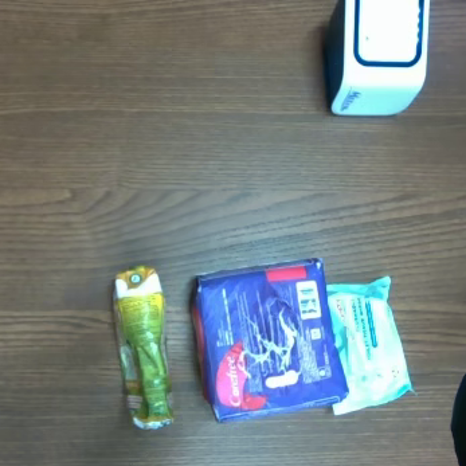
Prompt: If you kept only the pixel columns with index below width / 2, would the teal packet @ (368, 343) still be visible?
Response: no

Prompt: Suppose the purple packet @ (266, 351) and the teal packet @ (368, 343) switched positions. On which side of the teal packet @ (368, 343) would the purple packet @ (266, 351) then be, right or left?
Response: right

